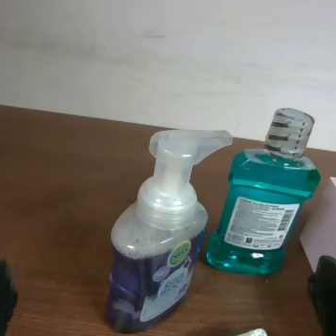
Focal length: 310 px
Operator: How far to the side of the end effector does the purple pump bottle at [156, 250] lie?
Robot: 6 millimetres left.
Operator: Moving forward 70 millimetres along where it's aimed, does the hand stay short of the teal bottle at [262, 207]?
Robot: Yes.
Operator: how much do we shift the wrist sideways to center the fingers on the teal bottle at [262, 207]
Robot: 85 millimetres right, approximately.
Operator: How far must the end effector move forward until its tips are level with the purple pump bottle at [156, 250]?
Robot: 89 millimetres.
